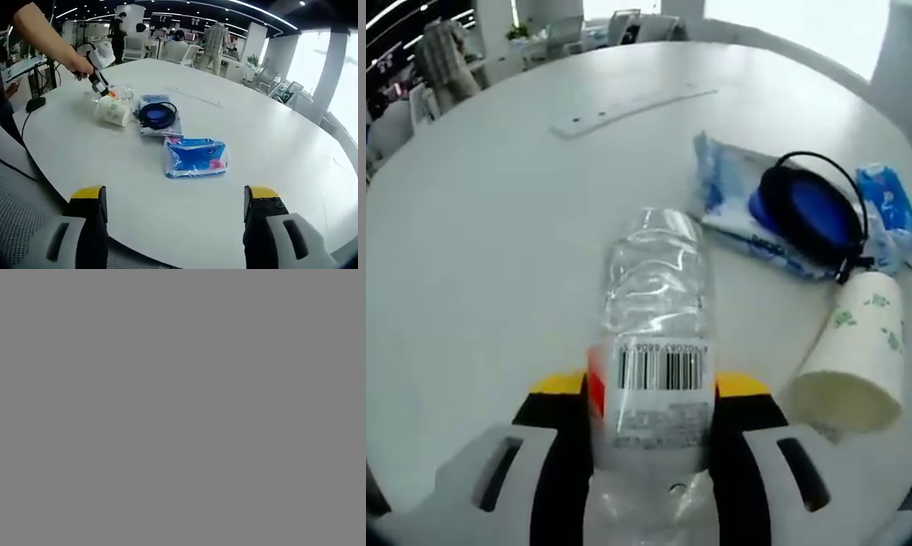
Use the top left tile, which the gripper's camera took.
[request] Give me the range from the camera to the bowl at column 113, row 112. (in inches) Answer in JSON.
[reply] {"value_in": 12.3}
[request] Is the spot at pixel column 105, row 124 or is the blue tissue pack at column 193, row 158 the farther one from the camera? Answer in JSON.
[reply] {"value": "spot at pixel column 105, row 124"}
[request] How far back from the lens is the spot at pixel column 160, row 106 (inches)? Answer in JSON.
[reply] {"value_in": 16.4}
[request] the camera and the spot at pixel column 107, row 150 less than 5 inches apart? Answer in JSON.
[reply] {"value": false}
